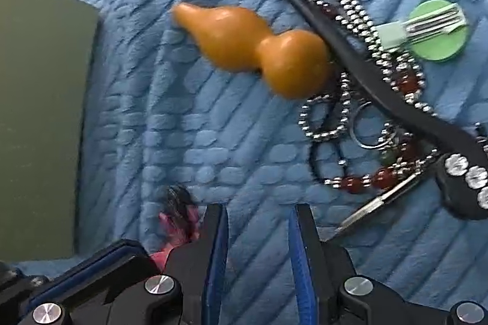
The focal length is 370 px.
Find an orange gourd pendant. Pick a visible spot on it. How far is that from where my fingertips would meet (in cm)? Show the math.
Where the fingertips would meet: at (256, 222), depth ~ 12.9 cm
Orange gourd pendant: at (262, 50), depth ~ 14.5 cm
Ahead = object depth - fingertip depth = 14.5 - 12.9 = 1.6 cm
Right of the fingertips ~ 0.3 cm
Down from the fingertips ~ -6.4 cm
Straight-line distance = sqrt(ahead**2 + right**2 + down**2) = sqrt(1.6**2 + 0.3**2 + (-6.4)**2) = 6.6 cm
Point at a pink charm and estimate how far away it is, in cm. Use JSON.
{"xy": [174, 221], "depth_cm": 17.1}
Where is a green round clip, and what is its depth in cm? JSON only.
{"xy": [439, 32], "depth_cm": 12.4}
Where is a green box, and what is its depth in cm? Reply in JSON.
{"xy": [3, 110], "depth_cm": 18.1}
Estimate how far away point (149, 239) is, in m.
0.175
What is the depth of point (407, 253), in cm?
12.5
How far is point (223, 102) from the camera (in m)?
0.177
